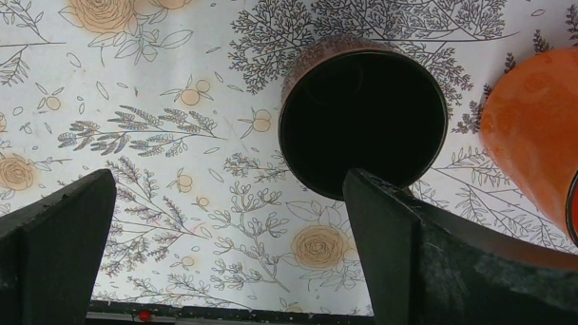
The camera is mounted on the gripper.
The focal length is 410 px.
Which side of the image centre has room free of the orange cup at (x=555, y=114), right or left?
left

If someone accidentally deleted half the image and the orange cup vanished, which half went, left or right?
right

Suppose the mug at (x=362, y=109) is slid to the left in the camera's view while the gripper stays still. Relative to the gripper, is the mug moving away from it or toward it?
toward it

